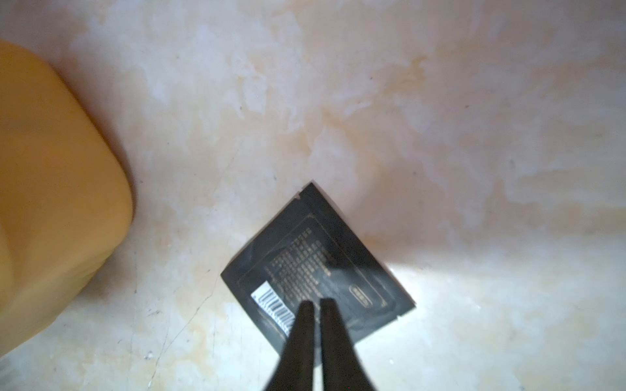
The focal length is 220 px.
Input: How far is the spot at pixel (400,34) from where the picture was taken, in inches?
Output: 3.7 in.
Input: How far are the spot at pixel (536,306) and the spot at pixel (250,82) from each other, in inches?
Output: Roughly 6.6 in.
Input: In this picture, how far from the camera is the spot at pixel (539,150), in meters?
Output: I'd say 0.087 m.
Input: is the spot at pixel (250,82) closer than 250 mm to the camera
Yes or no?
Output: yes
